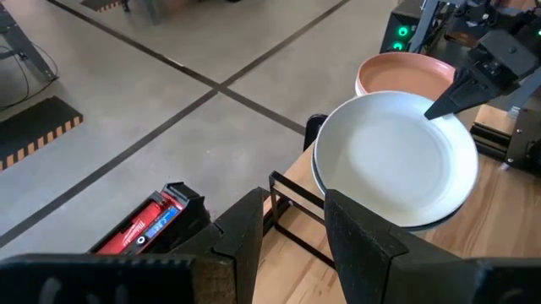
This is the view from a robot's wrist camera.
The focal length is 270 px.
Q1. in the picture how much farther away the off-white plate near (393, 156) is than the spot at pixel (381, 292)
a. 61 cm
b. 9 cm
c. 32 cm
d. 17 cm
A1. c. 32 cm

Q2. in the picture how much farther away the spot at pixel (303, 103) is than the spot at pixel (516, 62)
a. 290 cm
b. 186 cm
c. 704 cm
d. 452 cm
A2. b. 186 cm

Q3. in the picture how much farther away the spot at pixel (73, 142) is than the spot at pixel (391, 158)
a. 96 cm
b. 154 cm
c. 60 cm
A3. b. 154 cm

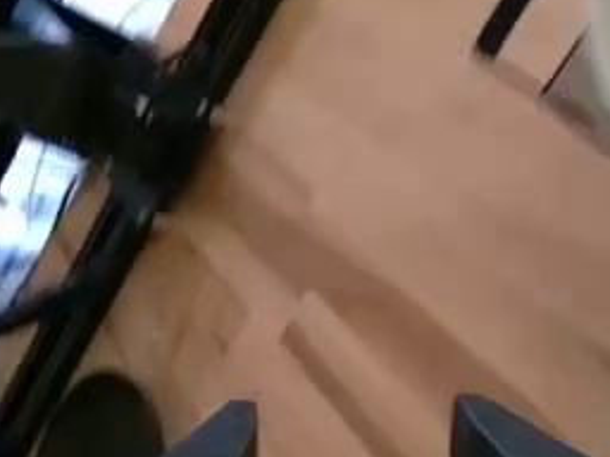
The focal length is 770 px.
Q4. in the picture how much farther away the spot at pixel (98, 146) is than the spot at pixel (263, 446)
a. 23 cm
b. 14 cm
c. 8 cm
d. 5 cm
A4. b. 14 cm

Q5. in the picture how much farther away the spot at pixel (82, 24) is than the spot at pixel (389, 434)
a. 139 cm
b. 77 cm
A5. b. 77 cm

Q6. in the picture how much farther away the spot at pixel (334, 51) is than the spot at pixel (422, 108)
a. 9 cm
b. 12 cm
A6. a. 9 cm

